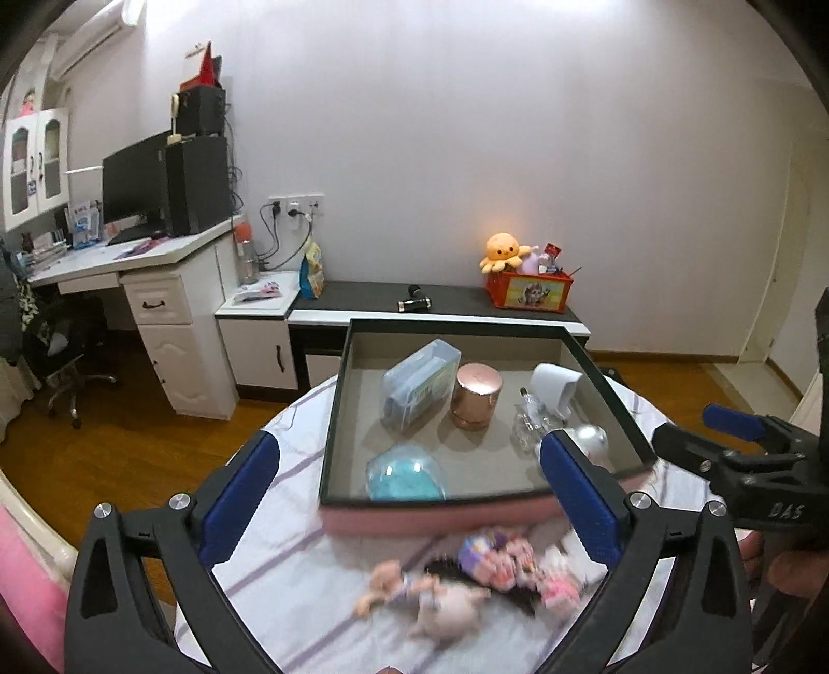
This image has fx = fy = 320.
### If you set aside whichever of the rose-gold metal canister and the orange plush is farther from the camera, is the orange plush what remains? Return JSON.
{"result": "no"}

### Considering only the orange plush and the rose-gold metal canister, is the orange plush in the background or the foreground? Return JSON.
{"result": "the background"}

